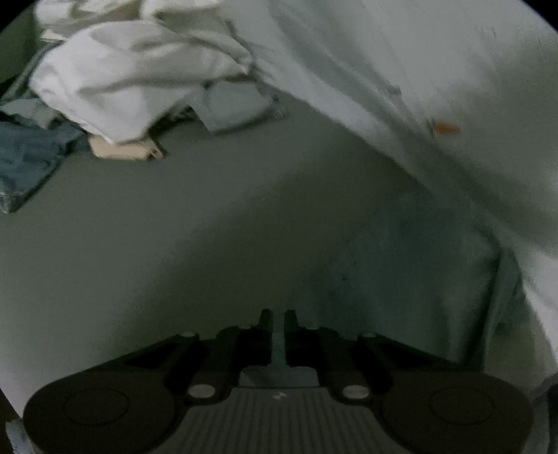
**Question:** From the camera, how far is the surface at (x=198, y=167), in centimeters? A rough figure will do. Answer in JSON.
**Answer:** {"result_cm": 31}

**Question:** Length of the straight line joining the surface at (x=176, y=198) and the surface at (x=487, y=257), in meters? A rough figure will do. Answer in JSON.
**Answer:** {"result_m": 0.41}

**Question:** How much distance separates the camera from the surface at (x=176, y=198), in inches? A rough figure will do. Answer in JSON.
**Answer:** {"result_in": 11}

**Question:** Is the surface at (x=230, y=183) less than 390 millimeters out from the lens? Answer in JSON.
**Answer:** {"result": true}

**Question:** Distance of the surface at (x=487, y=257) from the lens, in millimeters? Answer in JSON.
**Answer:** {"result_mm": 272}

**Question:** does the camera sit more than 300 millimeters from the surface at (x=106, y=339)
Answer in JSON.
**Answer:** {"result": false}

